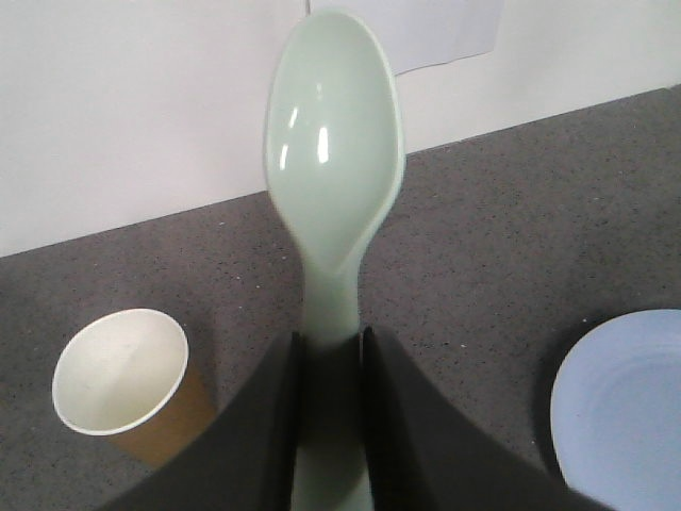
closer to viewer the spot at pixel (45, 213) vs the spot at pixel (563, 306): spot at pixel (563, 306)
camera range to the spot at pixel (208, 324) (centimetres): 51.7
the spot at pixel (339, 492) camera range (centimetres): 10.8
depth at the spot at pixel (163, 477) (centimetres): 6.2
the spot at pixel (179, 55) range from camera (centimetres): 47.8
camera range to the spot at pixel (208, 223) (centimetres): 61.2
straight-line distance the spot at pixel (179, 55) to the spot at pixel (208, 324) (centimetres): 25.4
